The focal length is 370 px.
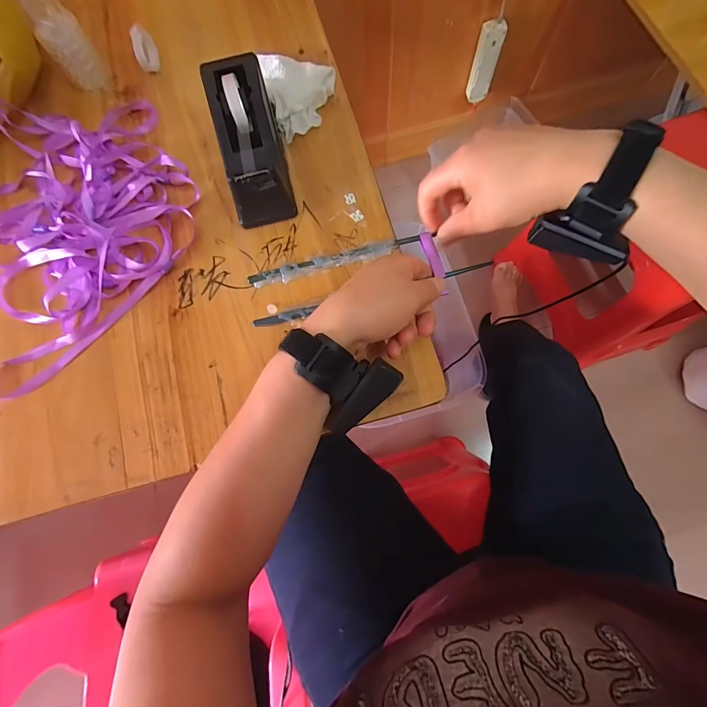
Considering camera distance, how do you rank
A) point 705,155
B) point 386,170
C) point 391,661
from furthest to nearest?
point 386,170, point 705,155, point 391,661

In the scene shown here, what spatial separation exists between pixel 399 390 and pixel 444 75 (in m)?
1.05

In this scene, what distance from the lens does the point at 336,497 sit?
466 millimetres

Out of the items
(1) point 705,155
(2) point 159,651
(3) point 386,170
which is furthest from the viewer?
(3) point 386,170

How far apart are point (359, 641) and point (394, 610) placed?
2.14 inches

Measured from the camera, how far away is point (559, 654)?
0.22 metres

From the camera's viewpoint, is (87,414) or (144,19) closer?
(87,414)

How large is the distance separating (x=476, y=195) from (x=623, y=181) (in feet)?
0.31

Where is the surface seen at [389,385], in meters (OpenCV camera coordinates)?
(0.029, 0.026, 0.299)

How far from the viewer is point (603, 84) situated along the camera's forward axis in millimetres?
1036

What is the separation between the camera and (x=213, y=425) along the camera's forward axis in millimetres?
337

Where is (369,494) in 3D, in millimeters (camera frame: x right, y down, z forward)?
(21, 185, 484)

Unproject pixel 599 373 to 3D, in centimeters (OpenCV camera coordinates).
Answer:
(83.6, 6.7, 125.0)

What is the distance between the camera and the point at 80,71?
0.42 m

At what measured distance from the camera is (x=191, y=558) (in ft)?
0.82

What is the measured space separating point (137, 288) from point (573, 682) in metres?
0.45

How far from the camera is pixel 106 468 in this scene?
332 mm

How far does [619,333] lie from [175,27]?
3.221ft

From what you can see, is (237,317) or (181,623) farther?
(237,317)

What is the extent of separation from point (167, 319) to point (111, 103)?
11.38 inches

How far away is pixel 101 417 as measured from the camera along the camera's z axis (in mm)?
339

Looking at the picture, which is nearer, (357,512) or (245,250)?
(245,250)

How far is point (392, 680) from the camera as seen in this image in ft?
0.79
